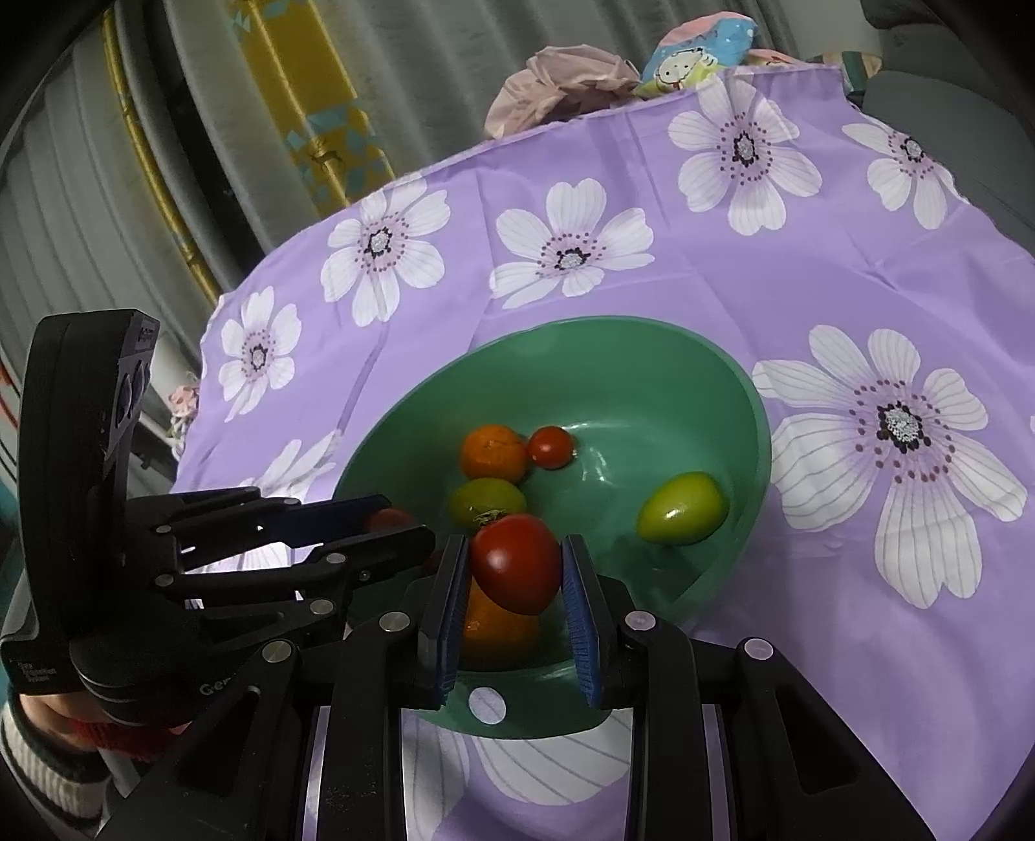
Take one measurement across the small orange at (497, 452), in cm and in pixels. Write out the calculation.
Physical span: about 4.1 cm
Edge pixels: (461, 449), (527, 456)
Span in the image = sqrt((527 - 461)^2 + (456 - 449)^2) = 66 px
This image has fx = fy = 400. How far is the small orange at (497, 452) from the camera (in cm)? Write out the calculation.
Depth = focal length * physical span / span in the image = 400 * 4.1 / 66 = 24.8 cm
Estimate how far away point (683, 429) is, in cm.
20.5
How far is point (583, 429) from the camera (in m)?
0.253
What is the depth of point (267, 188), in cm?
76.5
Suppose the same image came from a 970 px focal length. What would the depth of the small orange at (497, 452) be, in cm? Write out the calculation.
Depth = focal length * physical span / span in the image = 970 * 4.1 / 66 = 60.3 cm
